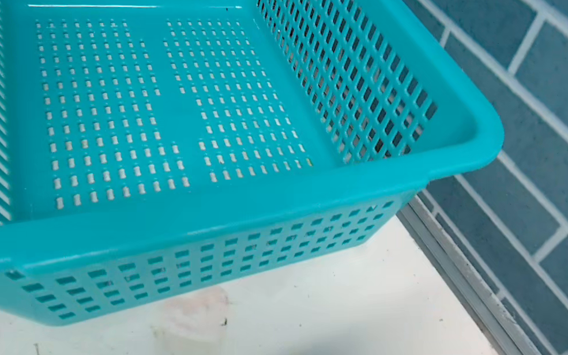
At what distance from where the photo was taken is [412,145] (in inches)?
9.05

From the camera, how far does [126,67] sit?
0.352 meters

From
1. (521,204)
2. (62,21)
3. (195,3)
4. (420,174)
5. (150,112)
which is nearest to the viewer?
(420,174)

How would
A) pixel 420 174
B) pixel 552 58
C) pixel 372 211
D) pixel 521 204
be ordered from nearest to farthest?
1. pixel 420 174
2. pixel 372 211
3. pixel 552 58
4. pixel 521 204

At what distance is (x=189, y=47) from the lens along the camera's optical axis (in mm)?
381

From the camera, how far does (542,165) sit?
0.244 meters

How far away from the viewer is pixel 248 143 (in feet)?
1.026

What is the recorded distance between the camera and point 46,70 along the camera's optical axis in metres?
0.334

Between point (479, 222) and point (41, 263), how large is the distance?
0.968 feet

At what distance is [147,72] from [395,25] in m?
0.204

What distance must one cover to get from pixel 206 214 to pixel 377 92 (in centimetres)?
16.5

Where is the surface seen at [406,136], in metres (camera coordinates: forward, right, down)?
(0.235, 0.075, -0.022)

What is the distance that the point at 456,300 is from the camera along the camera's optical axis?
0.238 meters

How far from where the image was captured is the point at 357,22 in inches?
10.73

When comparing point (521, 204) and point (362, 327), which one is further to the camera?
point (521, 204)

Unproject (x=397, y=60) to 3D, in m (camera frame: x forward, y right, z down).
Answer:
(0.242, 0.070, -0.064)

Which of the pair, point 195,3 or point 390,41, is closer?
point 390,41

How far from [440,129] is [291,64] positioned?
18.4 centimetres

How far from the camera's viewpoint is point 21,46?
0.345m

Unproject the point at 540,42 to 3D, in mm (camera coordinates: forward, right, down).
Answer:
(236, 157, -76)

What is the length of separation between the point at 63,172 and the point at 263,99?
0.512 feet

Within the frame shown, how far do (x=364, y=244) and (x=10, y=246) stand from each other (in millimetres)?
197

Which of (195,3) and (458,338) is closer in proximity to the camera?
(458,338)
